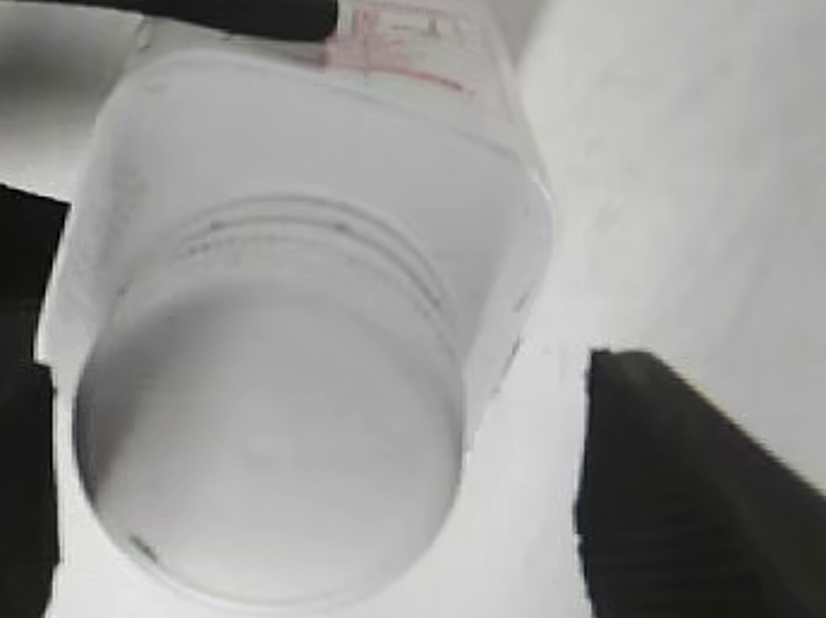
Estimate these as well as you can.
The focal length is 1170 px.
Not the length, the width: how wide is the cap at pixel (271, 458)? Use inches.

1.5 in

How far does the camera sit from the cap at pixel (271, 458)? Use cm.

11.7 cm

